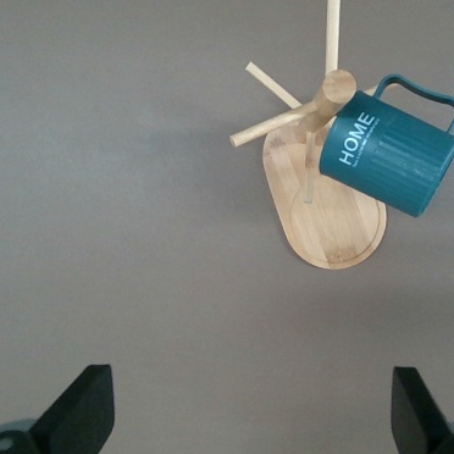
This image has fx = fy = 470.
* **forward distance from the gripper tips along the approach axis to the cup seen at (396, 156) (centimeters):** 21.9
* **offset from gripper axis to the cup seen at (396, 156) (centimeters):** 10.0 right and 9.0 up
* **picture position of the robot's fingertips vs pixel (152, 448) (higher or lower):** higher
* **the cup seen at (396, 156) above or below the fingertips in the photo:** above
